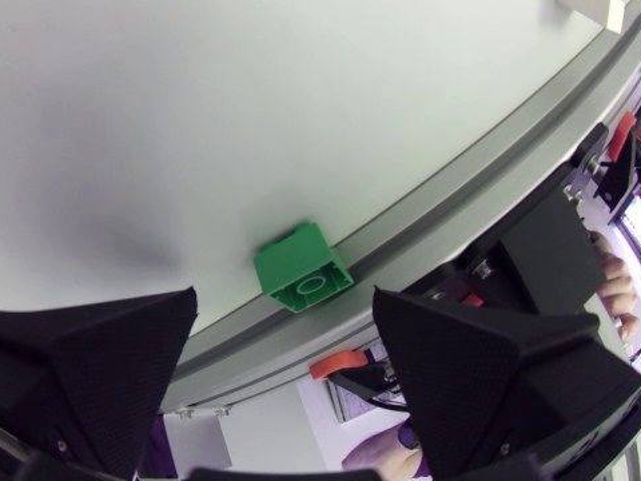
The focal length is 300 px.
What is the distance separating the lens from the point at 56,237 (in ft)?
0.261

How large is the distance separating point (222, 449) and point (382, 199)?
0.771 feet

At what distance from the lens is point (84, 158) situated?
0.066m

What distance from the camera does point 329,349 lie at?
0.522 ft

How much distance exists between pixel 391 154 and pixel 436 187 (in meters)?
0.034

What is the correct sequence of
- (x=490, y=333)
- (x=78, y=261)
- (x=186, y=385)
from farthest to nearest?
1. (x=186, y=385)
2. (x=78, y=261)
3. (x=490, y=333)

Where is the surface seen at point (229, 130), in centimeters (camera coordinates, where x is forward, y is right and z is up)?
(8.1, -2.6, 3.2)

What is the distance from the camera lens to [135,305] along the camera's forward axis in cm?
6.6

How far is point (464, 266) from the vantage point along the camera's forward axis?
12.5 cm

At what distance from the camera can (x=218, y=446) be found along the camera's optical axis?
0.663ft

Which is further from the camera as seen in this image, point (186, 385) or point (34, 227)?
point (186, 385)

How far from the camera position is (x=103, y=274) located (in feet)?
0.341

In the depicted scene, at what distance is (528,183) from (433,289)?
6.6 centimetres

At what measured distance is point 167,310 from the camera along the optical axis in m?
0.080

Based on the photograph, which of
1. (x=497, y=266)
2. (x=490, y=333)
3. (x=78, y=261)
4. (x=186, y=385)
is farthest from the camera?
(x=186, y=385)

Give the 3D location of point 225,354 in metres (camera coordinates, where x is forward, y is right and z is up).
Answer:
(0.162, -0.054, -0.068)

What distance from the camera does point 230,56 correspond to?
0.211 ft

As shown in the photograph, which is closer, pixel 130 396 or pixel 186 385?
pixel 130 396

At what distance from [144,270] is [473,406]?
12.6 centimetres

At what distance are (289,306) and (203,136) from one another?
79 mm

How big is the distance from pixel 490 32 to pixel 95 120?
0.140m

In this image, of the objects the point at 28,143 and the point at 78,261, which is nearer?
the point at 28,143

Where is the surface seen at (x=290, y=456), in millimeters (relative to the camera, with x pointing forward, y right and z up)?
(792, -72, -696)
